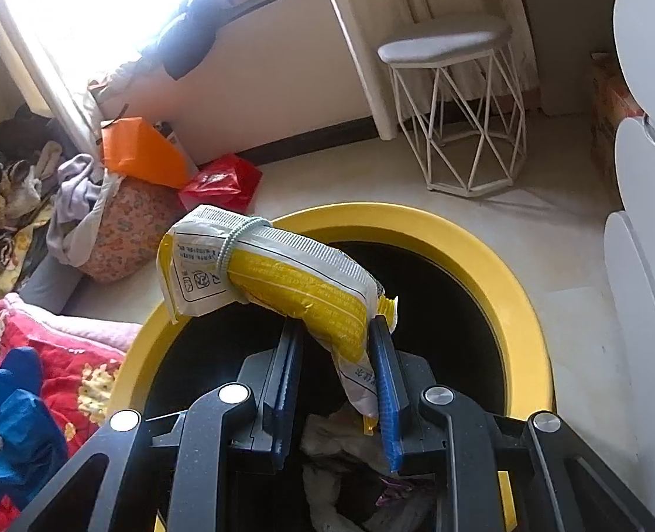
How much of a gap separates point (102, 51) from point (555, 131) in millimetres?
2197

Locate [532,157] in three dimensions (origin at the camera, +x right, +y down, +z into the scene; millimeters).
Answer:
(606, -310, 903)

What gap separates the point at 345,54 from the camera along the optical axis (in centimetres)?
106.7

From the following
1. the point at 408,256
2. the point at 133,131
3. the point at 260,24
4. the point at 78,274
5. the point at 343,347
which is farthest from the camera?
the point at 78,274

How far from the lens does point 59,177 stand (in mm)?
1194

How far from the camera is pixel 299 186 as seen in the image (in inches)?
51.40

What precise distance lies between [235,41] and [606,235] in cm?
128.6

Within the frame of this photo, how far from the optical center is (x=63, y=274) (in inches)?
54.68

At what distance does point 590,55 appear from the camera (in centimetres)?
69.3

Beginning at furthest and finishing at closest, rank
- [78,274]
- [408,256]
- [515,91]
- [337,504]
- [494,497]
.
[78,274] → [515,91] → [337,504] → [408,256] → [494,497]

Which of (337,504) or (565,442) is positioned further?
(337,504)

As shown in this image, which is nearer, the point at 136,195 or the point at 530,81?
the point at 530,81

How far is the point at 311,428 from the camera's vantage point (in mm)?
352

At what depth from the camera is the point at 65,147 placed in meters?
1.403

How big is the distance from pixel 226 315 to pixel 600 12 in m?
1.226

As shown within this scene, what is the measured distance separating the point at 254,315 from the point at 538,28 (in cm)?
110.0

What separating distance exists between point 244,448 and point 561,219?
90.1 centimetres

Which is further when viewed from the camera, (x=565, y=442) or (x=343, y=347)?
(x=343, y=347)

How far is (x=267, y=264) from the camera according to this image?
0.370 ft

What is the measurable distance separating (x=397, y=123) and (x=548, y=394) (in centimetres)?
100.5

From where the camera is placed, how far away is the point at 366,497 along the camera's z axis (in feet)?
1.024

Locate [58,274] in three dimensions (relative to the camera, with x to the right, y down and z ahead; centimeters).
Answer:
(-128.5, 6.7, 136.5)

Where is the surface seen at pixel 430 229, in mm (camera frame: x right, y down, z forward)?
(60, -21, 203)
